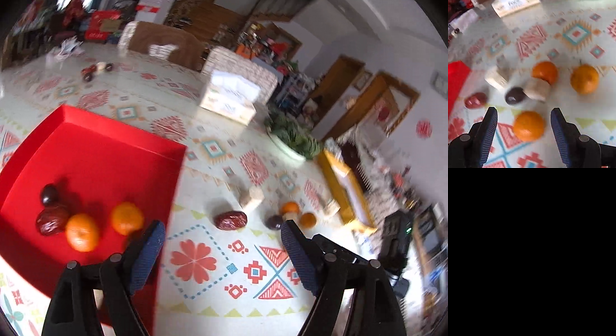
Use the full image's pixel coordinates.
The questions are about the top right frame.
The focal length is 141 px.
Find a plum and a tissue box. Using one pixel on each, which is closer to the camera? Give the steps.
Plum: at (515, 96), depth ≈ 18.1 cm
Tissue box: at (516, 0), depth ≈ 36.1 cm
Compare the depths: 18.1 < 36.1
Closer to the camera: plum
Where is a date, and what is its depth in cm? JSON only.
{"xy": [476, 100], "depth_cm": 21.5}
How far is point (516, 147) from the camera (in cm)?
15.9
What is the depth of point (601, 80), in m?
0.155
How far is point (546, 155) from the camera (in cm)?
13.7
